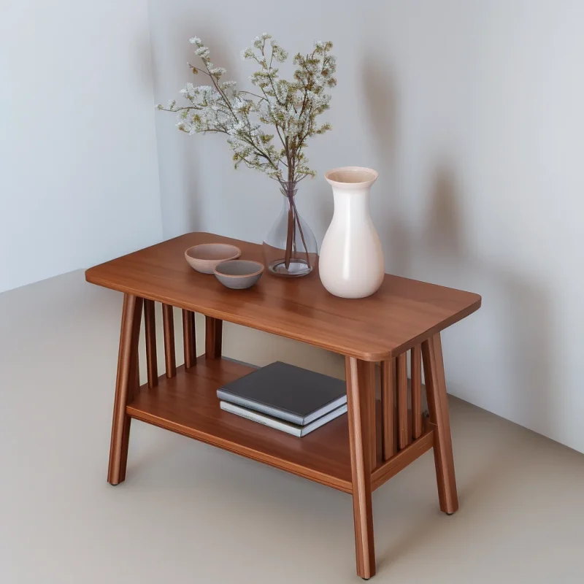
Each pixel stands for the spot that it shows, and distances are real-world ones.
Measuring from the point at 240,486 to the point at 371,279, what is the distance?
0.72 metres

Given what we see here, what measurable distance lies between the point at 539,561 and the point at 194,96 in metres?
1.42

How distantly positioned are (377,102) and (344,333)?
113 centimetres

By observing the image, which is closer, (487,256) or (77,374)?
(487,256)

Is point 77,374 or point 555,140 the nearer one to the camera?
point 555,140

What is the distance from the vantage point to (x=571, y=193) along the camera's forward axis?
2.04 meters

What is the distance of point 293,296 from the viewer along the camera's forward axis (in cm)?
190

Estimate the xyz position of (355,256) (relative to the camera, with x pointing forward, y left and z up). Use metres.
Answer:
(1.82, -0.15, 0.08)

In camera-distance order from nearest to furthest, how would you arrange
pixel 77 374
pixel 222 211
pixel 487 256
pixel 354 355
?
pixel 354 355, pixel 487 256, pixel 77 374, pixel 222 211

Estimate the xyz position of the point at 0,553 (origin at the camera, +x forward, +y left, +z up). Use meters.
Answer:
(1.88, 0.71, -0.64)

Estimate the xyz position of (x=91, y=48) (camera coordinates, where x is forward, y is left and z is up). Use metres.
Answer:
(3.59, 0.93, 1.13)

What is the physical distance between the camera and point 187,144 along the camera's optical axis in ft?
11.8

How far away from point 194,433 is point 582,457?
43.6 inches

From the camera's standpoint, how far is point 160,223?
402 cm

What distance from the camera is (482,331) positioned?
241 cm

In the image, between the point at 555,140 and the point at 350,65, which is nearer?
the point at 555,140

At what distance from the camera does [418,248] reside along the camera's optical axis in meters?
2.56

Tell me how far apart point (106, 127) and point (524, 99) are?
2.24 metres

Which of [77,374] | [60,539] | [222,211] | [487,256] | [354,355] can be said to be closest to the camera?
[354,355]

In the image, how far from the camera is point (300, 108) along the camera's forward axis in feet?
7.00

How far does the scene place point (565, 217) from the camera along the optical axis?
81.5 inches

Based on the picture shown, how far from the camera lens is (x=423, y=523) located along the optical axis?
77.0 inches

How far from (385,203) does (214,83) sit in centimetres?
81
